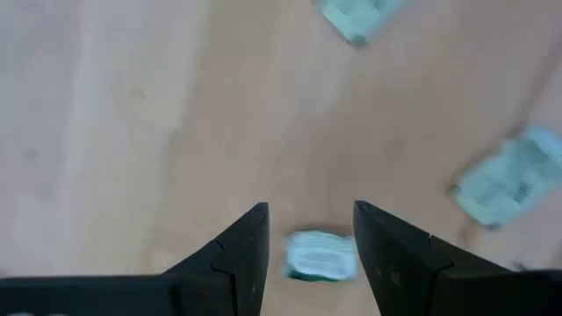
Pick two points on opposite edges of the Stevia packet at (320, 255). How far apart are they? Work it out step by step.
True size ≈ 3.3 cm
Edges: (320, 280), (321, 230)
Size in the image = √((321 - 320)² + (280 - 230)²) = 50 px
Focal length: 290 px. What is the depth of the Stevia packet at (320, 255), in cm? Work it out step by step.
Depth = focal length · true size / size in the image = 290 · 3.3 / 50 = 19.1 cm
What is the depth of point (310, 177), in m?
0.175
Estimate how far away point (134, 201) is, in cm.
20.7
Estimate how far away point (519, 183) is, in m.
0.148
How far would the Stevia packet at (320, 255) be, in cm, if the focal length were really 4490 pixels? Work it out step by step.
Depth = focal length · true size / size in the image = 4490 · 3.3 / 50 = 296.3 cm
